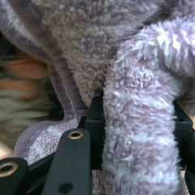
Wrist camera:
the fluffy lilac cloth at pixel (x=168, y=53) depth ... 0.06 m
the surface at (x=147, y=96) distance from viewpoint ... 0.07 m
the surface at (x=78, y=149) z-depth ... 0.06 m
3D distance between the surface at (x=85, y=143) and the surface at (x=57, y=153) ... 0.01 m
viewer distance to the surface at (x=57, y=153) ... 0.06 m
